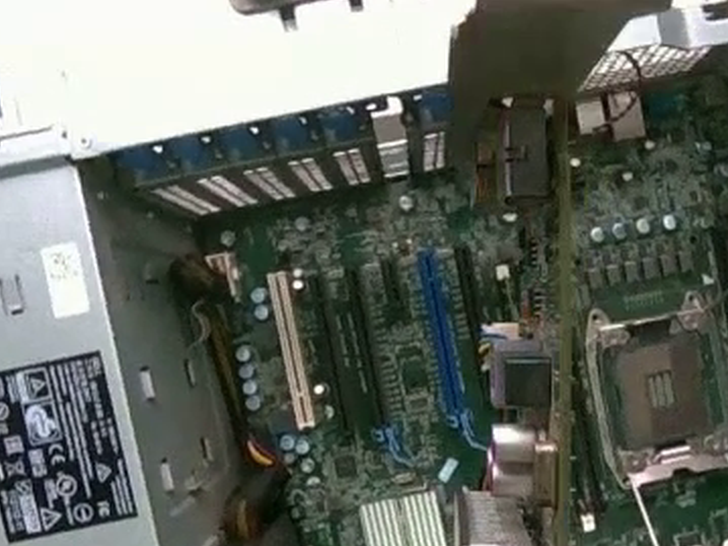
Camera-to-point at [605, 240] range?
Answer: 43.8 centimeters
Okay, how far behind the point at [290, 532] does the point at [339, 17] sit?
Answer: 6.7 centimeters
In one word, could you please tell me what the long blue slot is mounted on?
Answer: Motherboard
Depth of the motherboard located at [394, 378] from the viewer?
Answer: 44.3 centimeters
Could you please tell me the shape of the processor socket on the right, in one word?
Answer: Square
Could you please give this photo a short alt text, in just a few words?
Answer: Inside of an open computer case
